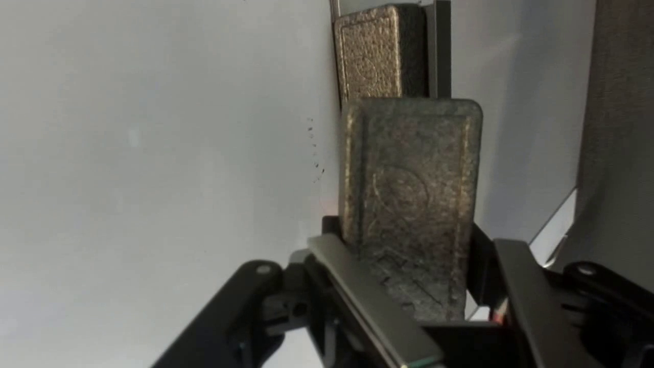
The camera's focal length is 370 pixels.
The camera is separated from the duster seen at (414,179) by 135 mm.
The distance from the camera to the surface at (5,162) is 144 mm.
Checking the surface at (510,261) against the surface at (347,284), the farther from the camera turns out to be the surface at (510,261).
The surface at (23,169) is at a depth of 148 mm.
